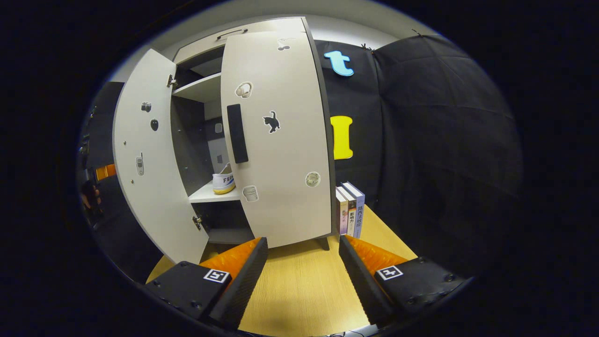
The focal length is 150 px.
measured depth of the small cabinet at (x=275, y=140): 0.35 m
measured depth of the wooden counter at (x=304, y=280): 0.37 m
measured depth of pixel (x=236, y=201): 0.73 m
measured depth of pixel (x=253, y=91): 0.30 m
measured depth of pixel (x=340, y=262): 0.43 m
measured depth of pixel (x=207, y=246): 0.54 m
